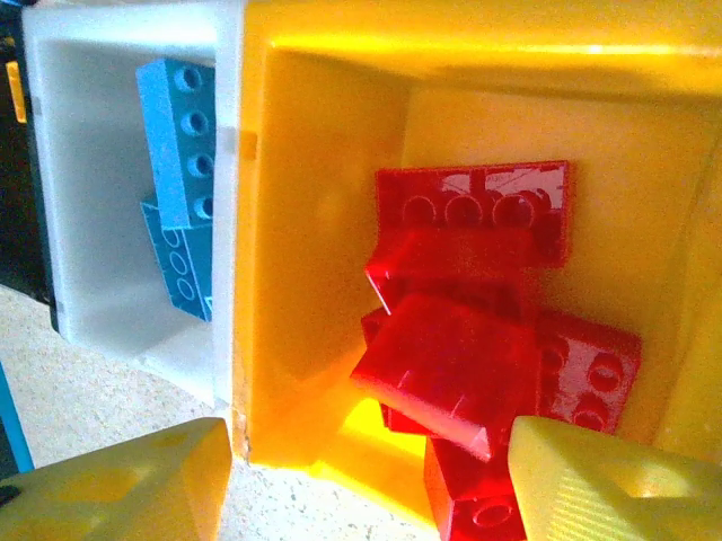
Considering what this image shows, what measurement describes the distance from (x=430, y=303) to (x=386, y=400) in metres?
0.031

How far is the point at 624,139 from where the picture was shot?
0.133m

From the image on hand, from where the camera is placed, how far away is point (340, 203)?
0.148 metres

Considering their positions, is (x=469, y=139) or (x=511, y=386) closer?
(x=511, y=386)

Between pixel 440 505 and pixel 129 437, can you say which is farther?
pixel 129 437

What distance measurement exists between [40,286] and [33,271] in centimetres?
1.2

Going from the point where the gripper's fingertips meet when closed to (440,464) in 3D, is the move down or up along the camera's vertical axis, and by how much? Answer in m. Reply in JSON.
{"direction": "down", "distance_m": 0.025}

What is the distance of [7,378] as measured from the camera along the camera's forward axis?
51.9cm

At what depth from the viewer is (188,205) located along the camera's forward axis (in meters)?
0.170

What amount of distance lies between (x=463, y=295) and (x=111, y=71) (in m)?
0.174

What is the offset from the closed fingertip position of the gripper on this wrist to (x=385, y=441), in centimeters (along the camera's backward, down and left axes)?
(-9.4, 3.6, -0.8)

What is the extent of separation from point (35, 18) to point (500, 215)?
18.4 centimetres

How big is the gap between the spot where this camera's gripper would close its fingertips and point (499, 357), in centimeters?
4.0

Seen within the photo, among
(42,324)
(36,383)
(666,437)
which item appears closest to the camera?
(666,437)

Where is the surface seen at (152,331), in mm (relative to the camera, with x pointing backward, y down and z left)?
(-243, 31, 116)

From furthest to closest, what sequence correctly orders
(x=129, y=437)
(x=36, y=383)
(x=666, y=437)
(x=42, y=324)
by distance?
(x=36, y=383) > (x=42, y=324) > (x=129, y=437) > (x=666, y=437)

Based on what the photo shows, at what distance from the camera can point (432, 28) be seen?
89 mm

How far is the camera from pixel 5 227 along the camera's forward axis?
0.275 metres

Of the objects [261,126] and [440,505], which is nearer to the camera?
[261,126]

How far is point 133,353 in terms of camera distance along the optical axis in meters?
0.236

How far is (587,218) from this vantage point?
0.143 meters

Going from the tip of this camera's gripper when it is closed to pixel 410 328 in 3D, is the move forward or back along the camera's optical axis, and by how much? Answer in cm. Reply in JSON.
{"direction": "forward", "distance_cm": 3.1}

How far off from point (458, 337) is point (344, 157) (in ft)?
0.223

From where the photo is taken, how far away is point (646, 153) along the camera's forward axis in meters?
0.130

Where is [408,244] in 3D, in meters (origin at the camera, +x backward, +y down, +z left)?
(-0.139, -0.010, -0.015)

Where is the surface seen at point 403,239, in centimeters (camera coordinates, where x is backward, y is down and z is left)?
(-14.3, -1.1, -1.3)

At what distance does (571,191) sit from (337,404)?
12.0 cm
